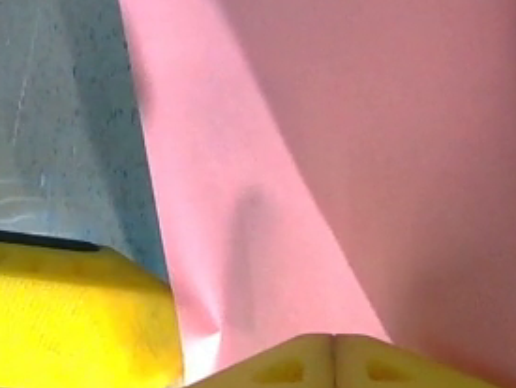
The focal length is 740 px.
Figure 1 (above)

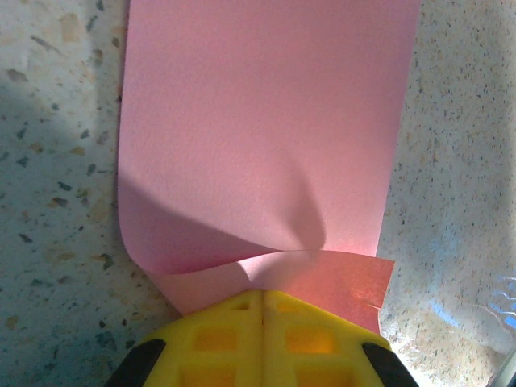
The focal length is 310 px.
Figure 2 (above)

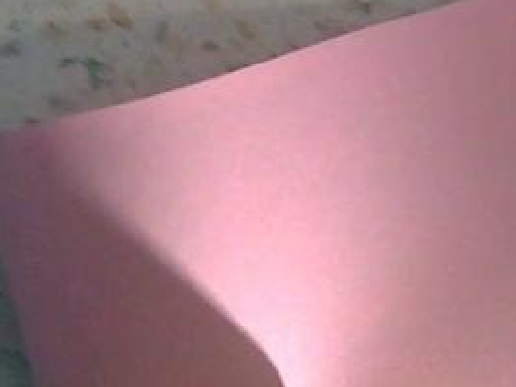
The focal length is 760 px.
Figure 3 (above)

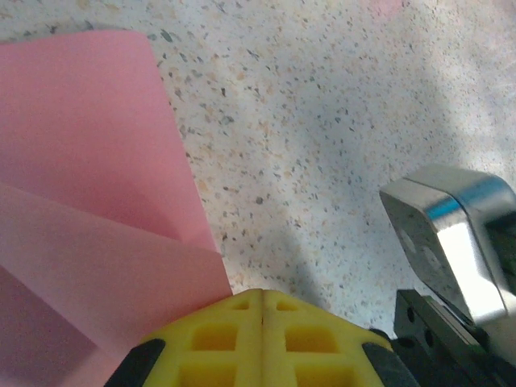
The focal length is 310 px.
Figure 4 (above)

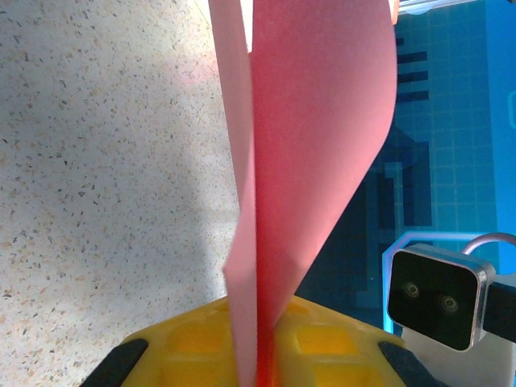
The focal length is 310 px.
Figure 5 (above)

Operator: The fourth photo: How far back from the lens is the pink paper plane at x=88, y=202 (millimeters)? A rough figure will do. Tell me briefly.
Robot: About 97 mm.
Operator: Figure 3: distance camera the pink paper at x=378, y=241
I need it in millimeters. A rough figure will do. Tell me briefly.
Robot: It's roughly 99 mm from the lens.
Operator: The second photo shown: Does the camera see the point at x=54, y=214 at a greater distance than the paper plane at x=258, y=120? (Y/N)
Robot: N
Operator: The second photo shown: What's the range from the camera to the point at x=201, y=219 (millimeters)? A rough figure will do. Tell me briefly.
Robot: The camera is 80 mm from the point at x=201, y=219.
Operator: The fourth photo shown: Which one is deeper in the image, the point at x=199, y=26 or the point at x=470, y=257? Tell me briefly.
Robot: the point at x=199, y=26
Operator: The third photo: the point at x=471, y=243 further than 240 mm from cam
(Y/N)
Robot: N
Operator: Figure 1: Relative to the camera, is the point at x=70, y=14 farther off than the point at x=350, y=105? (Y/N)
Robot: Y
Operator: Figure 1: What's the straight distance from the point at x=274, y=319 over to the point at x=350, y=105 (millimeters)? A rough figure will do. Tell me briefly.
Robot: Around 43 mm.
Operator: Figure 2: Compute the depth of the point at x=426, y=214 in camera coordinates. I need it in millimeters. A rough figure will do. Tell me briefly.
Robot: 154 mm from the camera.
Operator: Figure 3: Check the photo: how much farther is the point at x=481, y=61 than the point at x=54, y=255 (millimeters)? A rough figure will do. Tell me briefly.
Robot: About 22 mm further away.
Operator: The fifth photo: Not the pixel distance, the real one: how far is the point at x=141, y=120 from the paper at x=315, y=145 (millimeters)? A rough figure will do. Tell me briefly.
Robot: The distance is about 207 mm.
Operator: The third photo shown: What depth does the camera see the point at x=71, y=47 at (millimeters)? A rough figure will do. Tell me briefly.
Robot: 89 mm, roughly.
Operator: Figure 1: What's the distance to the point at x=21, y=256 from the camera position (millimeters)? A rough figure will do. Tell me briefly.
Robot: Somewhere near 176 mm.
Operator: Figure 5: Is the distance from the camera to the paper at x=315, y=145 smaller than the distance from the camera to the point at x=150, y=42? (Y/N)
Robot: Y
